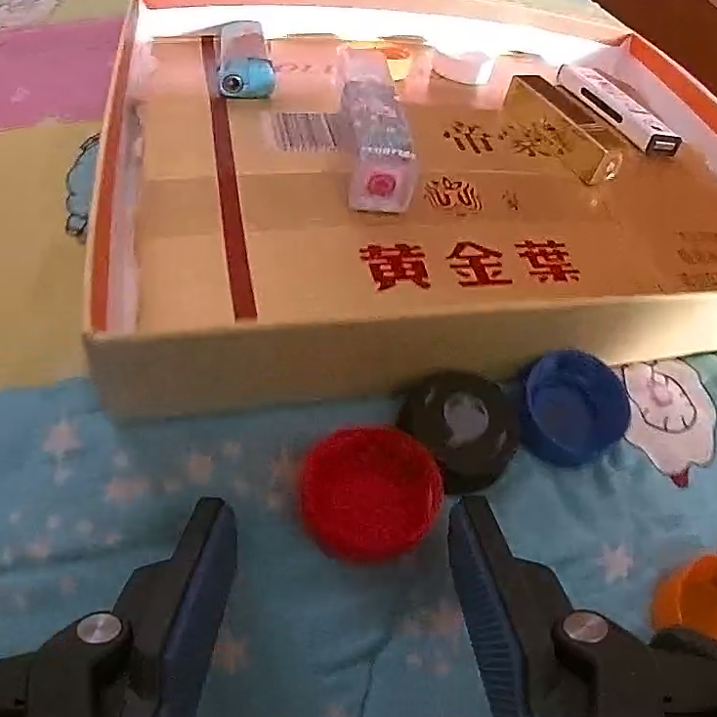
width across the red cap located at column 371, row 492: 31mm
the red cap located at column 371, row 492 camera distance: 131mm
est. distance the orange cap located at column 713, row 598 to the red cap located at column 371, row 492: 94mm
